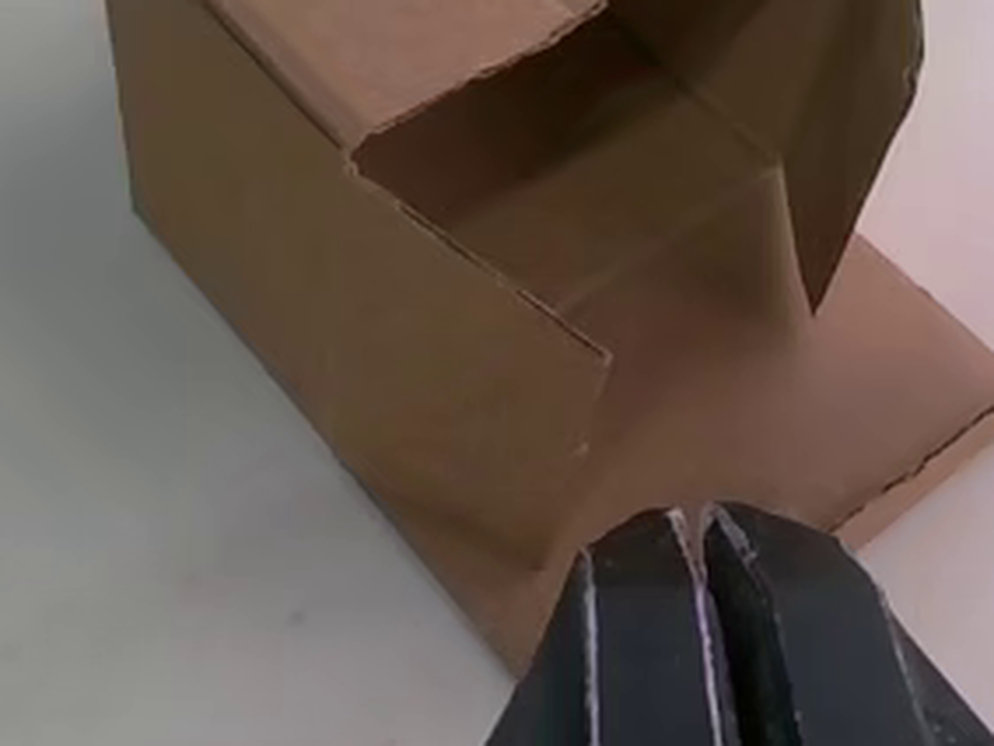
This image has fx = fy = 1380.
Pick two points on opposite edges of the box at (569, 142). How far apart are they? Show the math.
Physical span ≈ 13.5 cm
Edge pixels: (197, 279), (917, 16)
Apparent span = √((917 − 197)² + (279 − 16)²) = 767 px
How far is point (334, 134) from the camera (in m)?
0.189
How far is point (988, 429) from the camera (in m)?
0.260
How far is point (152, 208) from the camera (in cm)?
25.2
